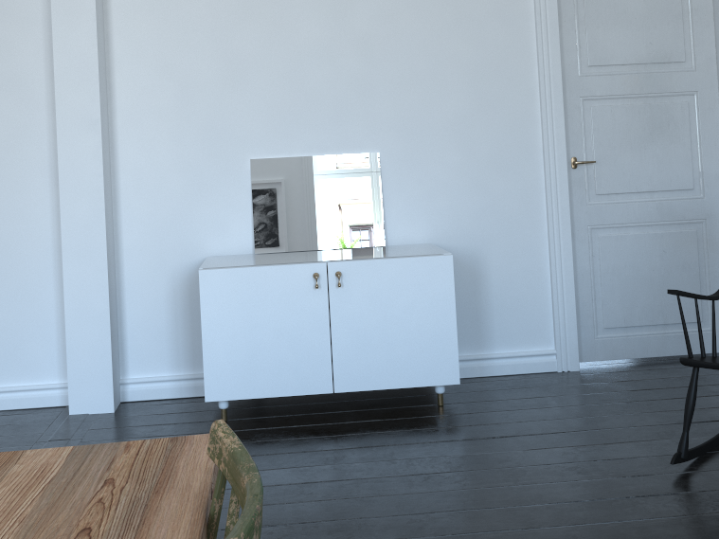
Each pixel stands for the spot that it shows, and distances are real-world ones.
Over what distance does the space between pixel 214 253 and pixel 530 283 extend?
1.72m

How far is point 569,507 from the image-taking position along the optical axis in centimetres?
300

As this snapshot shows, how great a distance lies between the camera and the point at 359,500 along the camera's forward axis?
10.2ft

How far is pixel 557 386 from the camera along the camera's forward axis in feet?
14.5

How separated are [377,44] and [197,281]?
1.60 m

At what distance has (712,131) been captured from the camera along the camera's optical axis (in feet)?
15.5

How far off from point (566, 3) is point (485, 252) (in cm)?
146

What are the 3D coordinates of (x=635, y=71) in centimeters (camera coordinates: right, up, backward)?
(155, 111, -464)

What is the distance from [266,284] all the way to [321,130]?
0.98 meters

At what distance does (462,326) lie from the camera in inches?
183

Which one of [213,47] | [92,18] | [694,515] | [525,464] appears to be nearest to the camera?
[694,515]

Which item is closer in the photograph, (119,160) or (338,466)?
(338,466)

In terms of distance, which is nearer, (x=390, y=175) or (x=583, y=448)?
(x=583, y=448)

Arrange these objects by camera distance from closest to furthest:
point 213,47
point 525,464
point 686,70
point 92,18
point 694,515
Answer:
point 694,515 → point 525,464 → point 92,18 → point 213,47 → point 686,70

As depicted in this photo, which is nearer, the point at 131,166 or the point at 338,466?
the point at 338,466

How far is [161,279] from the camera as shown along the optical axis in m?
4.45

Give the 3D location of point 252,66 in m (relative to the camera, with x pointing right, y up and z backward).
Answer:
(-0.57, 1.08, -4.35)

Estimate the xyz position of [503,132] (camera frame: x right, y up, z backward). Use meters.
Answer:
(0.79, 0.75, -4.54)

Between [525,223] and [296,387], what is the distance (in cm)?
156

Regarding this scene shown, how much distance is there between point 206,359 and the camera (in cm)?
396

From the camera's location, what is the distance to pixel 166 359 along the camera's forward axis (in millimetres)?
4506

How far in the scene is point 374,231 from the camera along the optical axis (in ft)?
14.7

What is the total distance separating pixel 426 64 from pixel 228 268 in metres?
1.57
